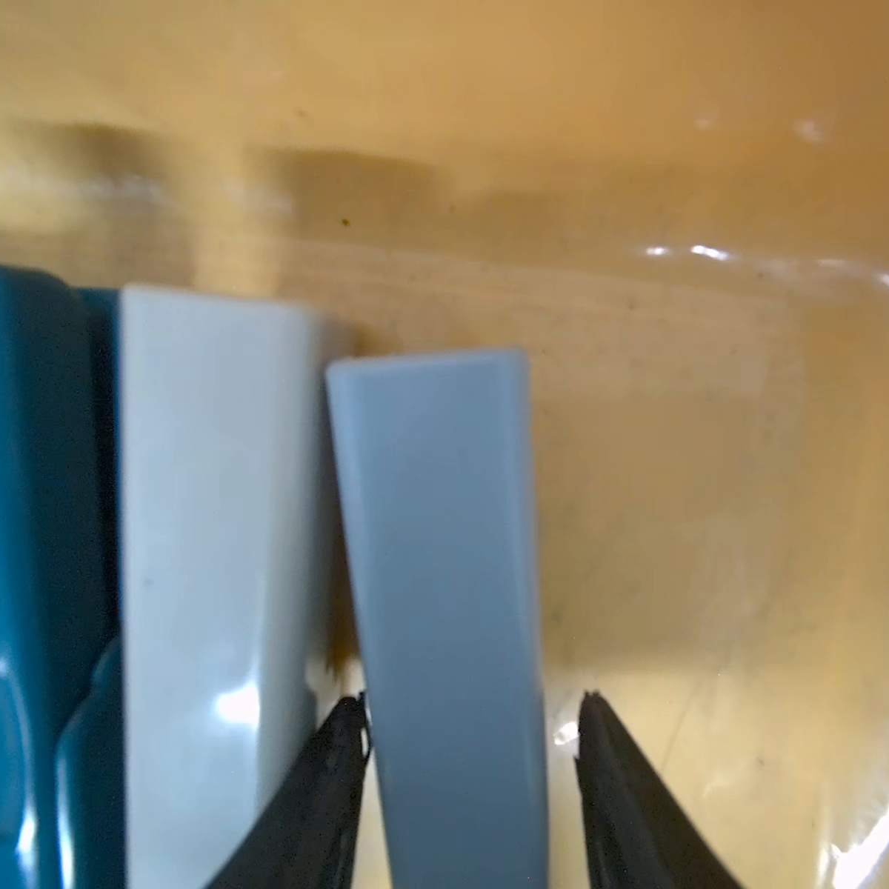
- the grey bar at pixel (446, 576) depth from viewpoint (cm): 7
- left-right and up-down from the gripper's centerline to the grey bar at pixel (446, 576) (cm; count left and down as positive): [+0, -4]
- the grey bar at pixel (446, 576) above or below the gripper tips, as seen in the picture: above
